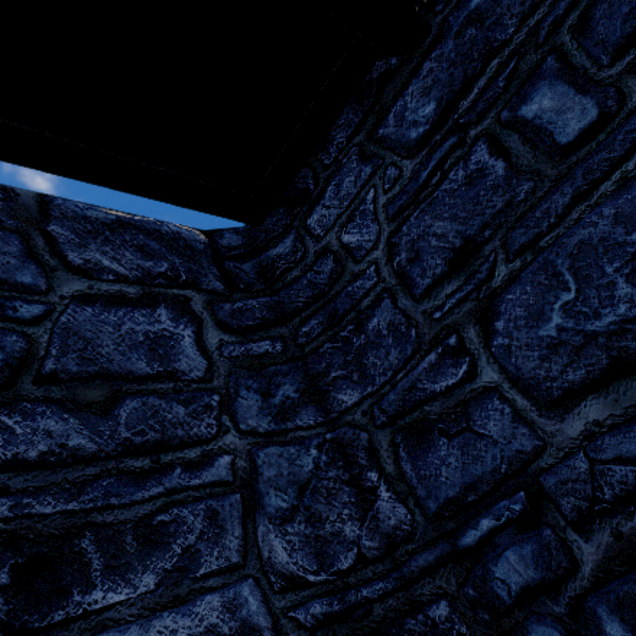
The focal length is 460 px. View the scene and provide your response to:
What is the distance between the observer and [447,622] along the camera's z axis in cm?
216

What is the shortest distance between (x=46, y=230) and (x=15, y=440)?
4.10ft

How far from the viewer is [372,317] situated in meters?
2.69

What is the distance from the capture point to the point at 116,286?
2594 millimetres

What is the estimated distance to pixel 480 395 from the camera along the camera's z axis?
2173 mm

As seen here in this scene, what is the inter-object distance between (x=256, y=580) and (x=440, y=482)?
36.3 inches

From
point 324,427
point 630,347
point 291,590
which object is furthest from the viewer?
point 324,427

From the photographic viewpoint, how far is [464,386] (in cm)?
224

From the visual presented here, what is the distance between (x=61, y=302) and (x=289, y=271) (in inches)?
55.5

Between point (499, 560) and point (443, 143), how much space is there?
1.99 m

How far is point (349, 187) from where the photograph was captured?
2.90 meters

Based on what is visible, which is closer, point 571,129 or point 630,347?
point 630,347

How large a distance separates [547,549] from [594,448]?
0.46 meters

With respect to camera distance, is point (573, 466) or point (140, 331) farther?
point (140, 331)

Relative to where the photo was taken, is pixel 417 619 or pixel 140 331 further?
pixel 140 331

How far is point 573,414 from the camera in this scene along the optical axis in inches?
74.0

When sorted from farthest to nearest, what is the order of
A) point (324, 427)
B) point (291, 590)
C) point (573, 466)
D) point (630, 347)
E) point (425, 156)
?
point (324, 427), point (425, 156), point (291, 590), point (573, 466), point (630, 347)

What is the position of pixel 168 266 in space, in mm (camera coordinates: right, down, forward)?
(-951, -342, 2951)

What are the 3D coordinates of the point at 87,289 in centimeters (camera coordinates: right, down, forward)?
(-121, -16, 247)

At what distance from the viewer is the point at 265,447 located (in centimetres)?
249

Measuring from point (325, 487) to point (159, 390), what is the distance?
97 centimetres

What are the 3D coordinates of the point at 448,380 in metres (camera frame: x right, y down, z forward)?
(0.64, 0.29, 2.30)

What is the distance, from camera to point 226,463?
229 cm
